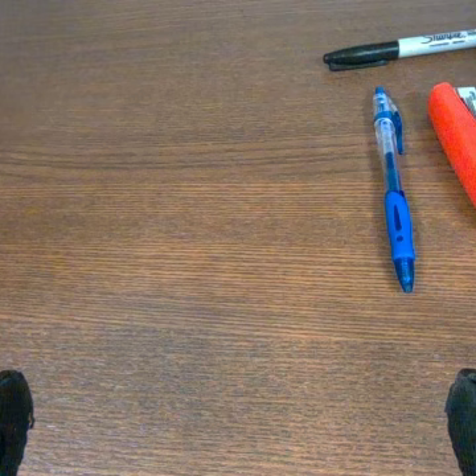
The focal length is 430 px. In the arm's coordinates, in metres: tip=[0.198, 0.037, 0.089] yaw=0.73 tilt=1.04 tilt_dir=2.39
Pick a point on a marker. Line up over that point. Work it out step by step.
Marker: at (368, 54)
Going straight down, the gripper lands at: (280, 451)
Gap right in the picture ≈ 0.071 m
Gap up in the picture ≈ 0.245 m
Picture right, in the arm's axes = (cos(yaw), sin(yaw)) = (cos(0.73), sin(0.73)) = (0.745, 0.667)
Picture up, in the arm's axes = (-sin(yaw), cos(yaw)) = (-0.667, 0.745)
Move = gap right × picture right + gap up × picture up = 0.071 × (0.745, 0.667) + 0.245 × (-0.667, 0.745) = (-0.111, 0.230) m
Target = tip + move = (0.198, 0.037) + (-0.111, 0.230) = (0.087, 0.267) m
Length of the move = √((-0.111)² + 0.230²) = 0.255 m
Lined up already (within 0.02 m)? 0.255 ≥ 0.02, so no
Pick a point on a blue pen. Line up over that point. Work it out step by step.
Blue pen: at (389, 119)
Going straight down, the gripper lands at: (280, 451)
Gap right in the picture ≈ 0.074 m
Gap up in the picture ≈ 0.179 m
Picture right, in the arm's axes = (cos(yaw), sin(yaw)) = (cos(0.73), sin(0.73)) = (0.745, 0.667)
Picture up, in the arm's axes = (-sin(yaw), cos(yaw)) = (-0.667, 0.745)
Move = gap right × picture right + gap up × picture up = 0.074 × (0.745, 0.667) + 0.179 × (-0.667, 0.745) = (-0.064, 0.183) m
Target = tip + move = (0.198, 0.037) + (-0.064, 0.183) = (0.134, 0.220) m
Length of the move = √((-0.064)² + 0.183²) = 0.194 m
Lined up already (within 0.02 m)? 0.194 ≥ 0.02, so no
